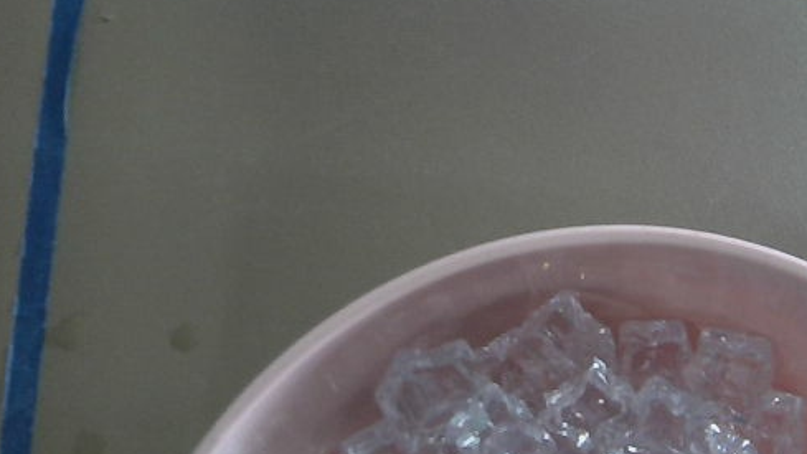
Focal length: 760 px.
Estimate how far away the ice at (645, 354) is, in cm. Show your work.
True size ~ 2.0 cm
Endpoints: (619, 354), (690, 354)
Size in pixels = 690 - 619 = 71 px
Depth = focal length * true size / size in pixels = 760 * 2.0 / 71 = 21.4 cm
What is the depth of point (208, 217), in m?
0.247
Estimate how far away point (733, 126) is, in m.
0.258
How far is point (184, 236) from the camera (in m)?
0.246
